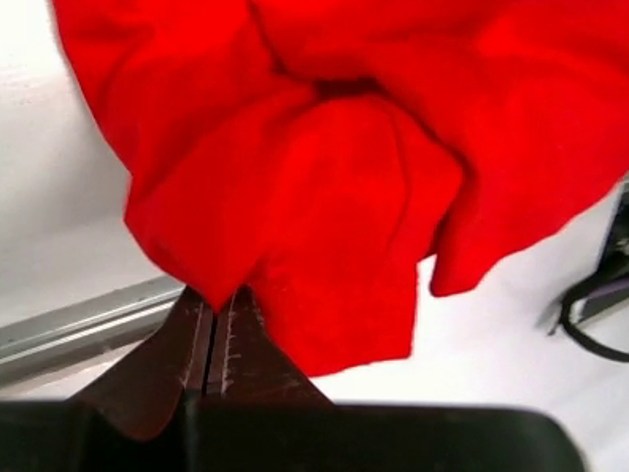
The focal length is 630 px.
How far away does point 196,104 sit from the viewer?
199 millimetres

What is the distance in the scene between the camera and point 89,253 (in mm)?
242

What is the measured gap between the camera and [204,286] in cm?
13.6

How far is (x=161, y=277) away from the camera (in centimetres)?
26.8

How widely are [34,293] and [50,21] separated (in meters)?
0.105

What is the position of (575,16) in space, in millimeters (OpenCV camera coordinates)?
(83, -70, 208)

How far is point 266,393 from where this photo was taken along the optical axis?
8.2 cm

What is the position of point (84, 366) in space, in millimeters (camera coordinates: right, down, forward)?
(-100, 57, 264)

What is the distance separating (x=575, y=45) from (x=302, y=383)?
0.554 ft

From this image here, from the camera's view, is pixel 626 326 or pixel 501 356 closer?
pixel 501 356

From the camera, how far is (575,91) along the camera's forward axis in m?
0.207

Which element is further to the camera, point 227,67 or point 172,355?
point 227,67

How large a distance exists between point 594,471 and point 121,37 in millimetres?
721

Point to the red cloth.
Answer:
[335, 110]

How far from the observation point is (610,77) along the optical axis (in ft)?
0.695

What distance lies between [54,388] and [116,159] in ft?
0.352

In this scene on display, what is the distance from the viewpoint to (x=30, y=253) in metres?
0.227

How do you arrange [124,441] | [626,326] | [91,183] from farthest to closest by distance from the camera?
[626,326], [91,183], [124,441]
